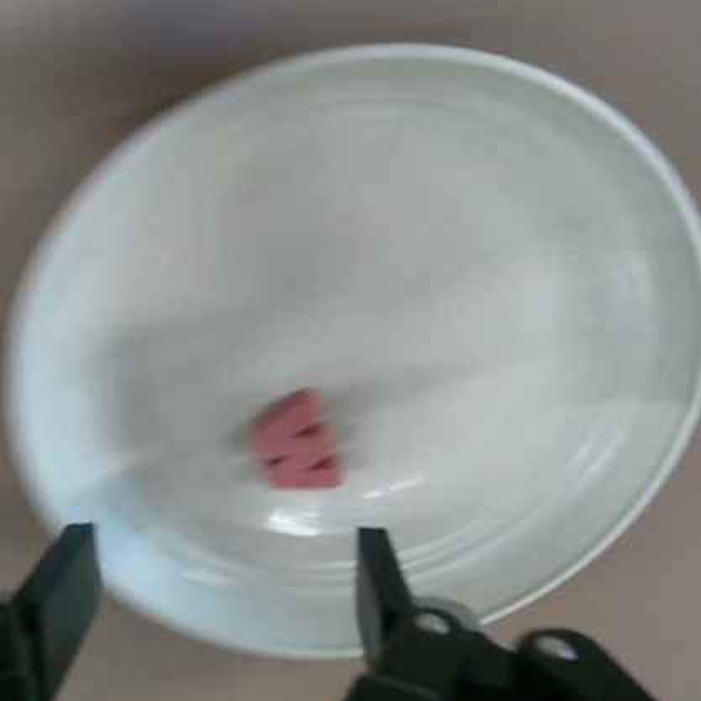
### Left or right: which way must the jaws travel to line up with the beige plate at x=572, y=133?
Right!

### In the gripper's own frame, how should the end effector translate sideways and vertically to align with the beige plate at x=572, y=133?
8.6 cm right / 10.6 cm up.

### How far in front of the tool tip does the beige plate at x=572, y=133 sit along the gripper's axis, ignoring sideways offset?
Approximately 0.9 cm.

